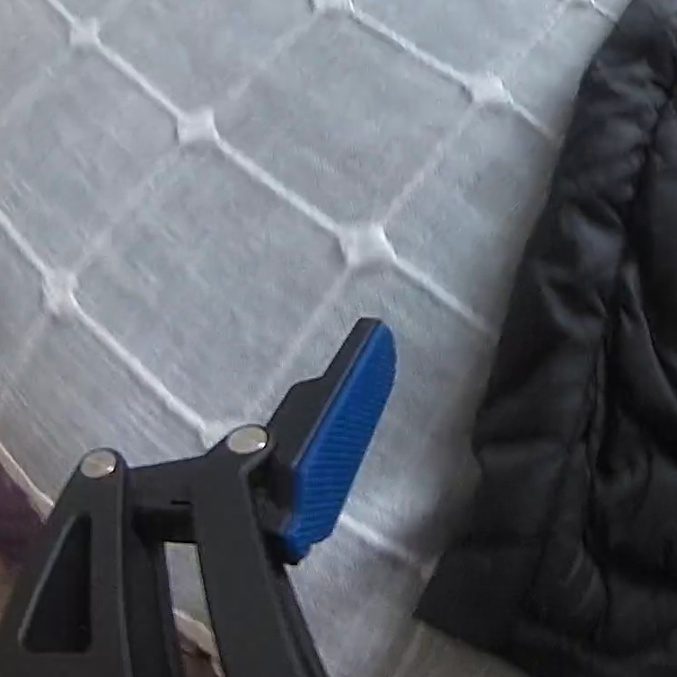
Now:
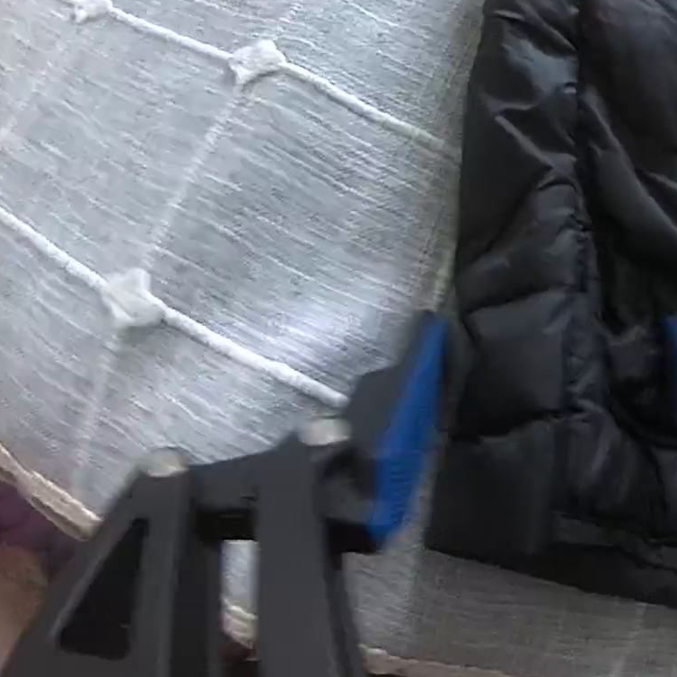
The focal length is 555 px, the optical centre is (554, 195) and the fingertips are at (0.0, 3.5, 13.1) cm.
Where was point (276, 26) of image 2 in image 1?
[386, 211]
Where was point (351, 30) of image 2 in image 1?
[459, 234]
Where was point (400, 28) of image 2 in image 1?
[501, 235]
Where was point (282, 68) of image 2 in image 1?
[392, 264]
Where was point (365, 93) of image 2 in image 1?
[467, 301]
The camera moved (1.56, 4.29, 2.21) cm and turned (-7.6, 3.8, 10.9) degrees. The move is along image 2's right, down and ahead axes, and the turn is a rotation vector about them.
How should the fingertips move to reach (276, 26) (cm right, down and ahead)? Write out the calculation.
Match in image 1: (386, 211)
Lens distortion: too large to triangulate
Depth ≈ 14.0 cm
Right of the camera ≈ -8.0 cm
Down from the camera ≈ -4.9 cm
From the fingertips = (right, down, depth) − fingertips = (-8.0, -4.9, 14.0) − (0.0, 3.5, 13.1) = (-8.0, -8.4, 0.9) cm
If I closed now, would that point be between the fingertips? no
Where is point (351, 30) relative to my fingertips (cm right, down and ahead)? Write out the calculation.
Match in image 1: (459, 234)
Lens distortion: too large to triangulate
Depth ≈ 14.6 cm
Right of the camera ≈ -5.8 cm
Down from the camera ≈ -4.7 cm
From the fingertips = (right, down, depth) − fingertips = (-5.8, -4.7, 14.6) − (0.0, 3.5, 13.1) = (-5.8, -8.2, 1.5) cm
If I closed now, would that point be between the fingertips? no
